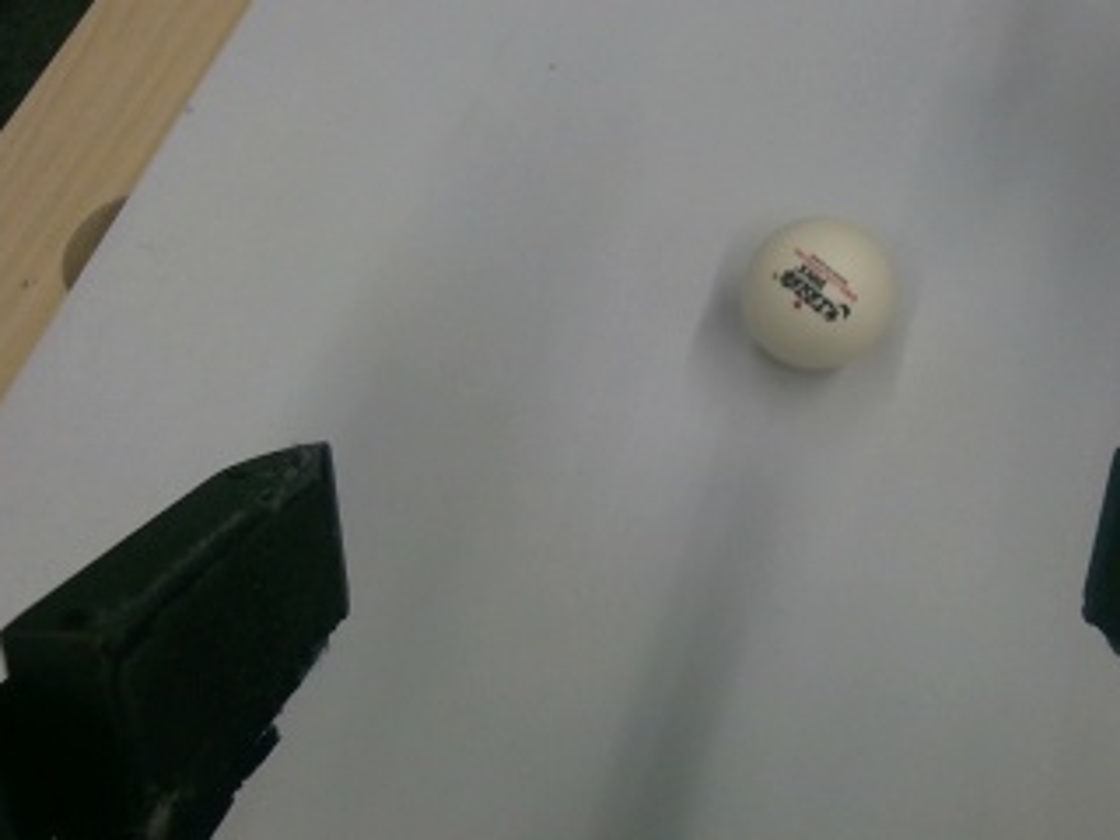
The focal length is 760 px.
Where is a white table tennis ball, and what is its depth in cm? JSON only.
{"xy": [820, 281], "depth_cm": 18.9}
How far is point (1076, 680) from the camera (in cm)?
19.0
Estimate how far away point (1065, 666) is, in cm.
19.1
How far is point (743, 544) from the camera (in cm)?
20.8
